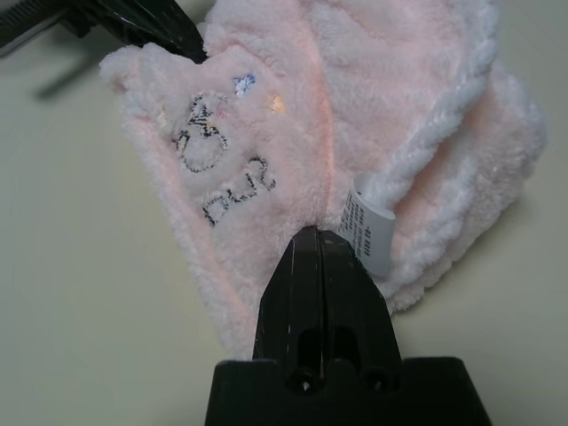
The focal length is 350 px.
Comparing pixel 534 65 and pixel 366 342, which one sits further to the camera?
pixel 534 65

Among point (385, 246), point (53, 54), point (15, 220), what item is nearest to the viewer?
point (385, 246)

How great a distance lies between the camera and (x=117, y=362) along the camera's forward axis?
108 millimetres

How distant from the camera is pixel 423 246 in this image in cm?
10.4

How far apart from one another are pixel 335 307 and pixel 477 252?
2.98 inches

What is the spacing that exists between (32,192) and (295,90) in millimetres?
115

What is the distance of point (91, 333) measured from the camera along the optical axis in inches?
4.44

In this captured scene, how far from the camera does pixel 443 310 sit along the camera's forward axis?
116 millimetres

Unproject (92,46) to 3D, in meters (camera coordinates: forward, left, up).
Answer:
(0.196, 0.107, 0.096)

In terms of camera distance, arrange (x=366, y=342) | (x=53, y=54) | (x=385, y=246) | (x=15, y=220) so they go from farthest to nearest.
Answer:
1. (x=53, y=54)
2. (x=15, y=220)
3. (x=385, y=246)
4. (x=366, y=342)

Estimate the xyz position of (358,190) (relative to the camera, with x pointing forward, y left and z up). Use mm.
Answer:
(102, -23, 7)

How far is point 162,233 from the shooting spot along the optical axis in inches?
5.16

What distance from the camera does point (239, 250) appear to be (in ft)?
0.386

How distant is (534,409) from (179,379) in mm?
106

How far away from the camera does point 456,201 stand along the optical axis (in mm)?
103

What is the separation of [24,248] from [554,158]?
0.715ft

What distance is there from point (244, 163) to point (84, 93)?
0.109 meters

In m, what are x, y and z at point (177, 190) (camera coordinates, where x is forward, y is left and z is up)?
(0.132, 0.039, 0.009)

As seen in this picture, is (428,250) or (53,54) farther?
(53,54)

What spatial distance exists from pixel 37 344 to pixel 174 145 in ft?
0.271

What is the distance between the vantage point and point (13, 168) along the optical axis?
0.148 m

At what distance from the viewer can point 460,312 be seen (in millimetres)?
116
